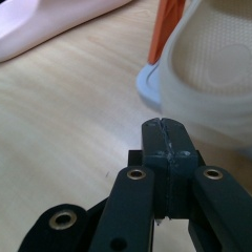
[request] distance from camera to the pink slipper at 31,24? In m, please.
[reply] About 0.276 m
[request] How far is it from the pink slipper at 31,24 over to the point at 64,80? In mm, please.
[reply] About 90 mm
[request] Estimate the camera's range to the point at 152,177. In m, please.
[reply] About 0.071 m
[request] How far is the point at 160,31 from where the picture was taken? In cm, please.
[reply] About 18.6 cm
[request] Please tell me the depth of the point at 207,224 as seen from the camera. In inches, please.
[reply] About 2.6 in
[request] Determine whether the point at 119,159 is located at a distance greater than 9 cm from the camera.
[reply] Yes
